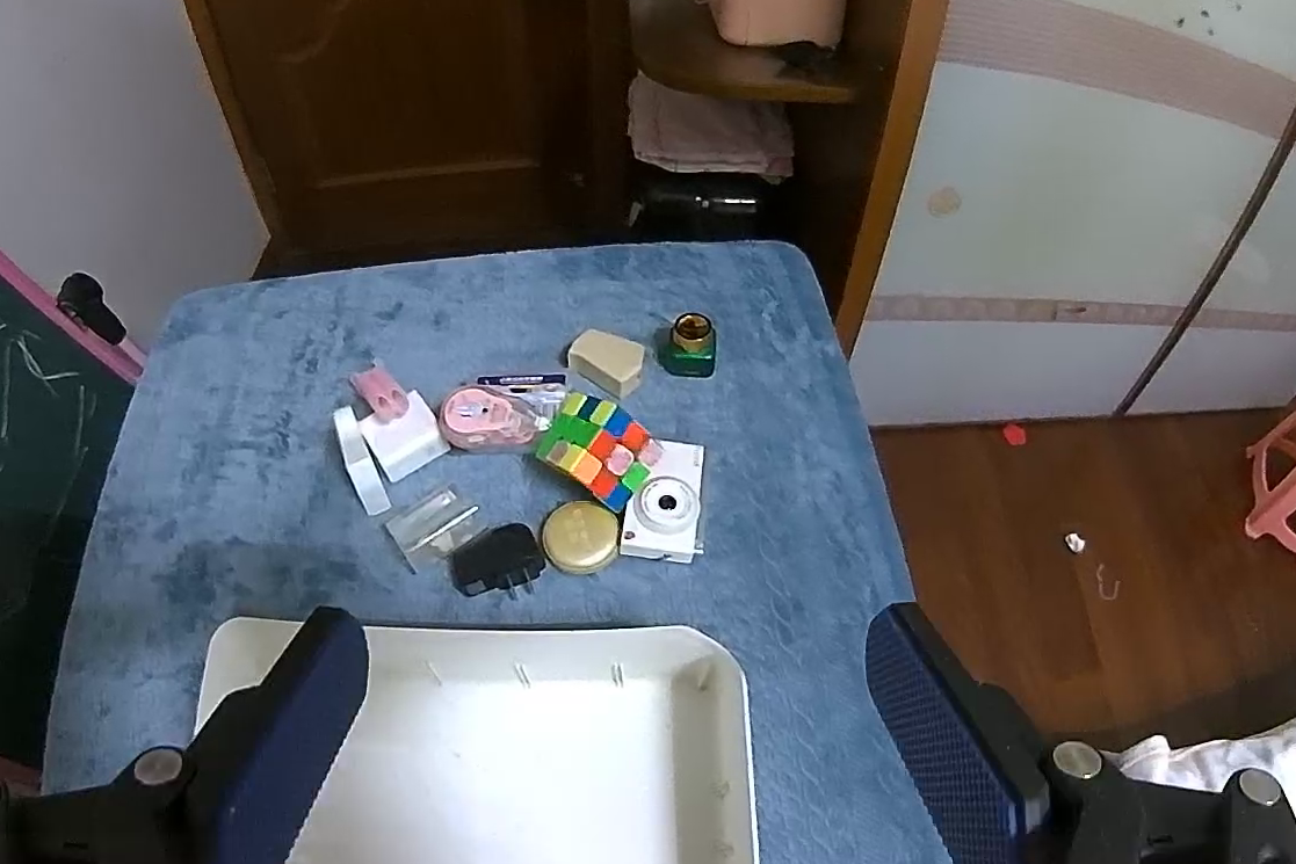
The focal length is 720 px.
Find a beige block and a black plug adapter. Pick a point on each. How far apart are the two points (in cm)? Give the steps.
Beige block: at (606, 361), depth ~ 56.3 cm
Black plug adapter: at (499, 560), depth ~ 46.8 cm
Difference across the image ~ 15.6 cm
Depth difference = 56.3 - 46.8 = 9.5 cm
Straight-line distance = sqrt(difference across the image**2 + depth difference**2) = sqrt(15.6**2 + 9.5**2) = 18.3 cm
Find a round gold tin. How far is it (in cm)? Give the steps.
Pixel: (580, 537)
Edges: (540, 538), (618, 538)
Size in the image = 618 - 540 = 78 px
Physical size ~ 5.4 cm
Distance = focal length * physical size / size in the image = 720 * 5.4 / 78 = 49.8 cm
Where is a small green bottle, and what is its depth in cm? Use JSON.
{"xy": [687, 343], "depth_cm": 56.0}
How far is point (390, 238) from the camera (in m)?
1.664
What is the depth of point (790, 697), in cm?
42.6
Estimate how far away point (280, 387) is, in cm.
58.5
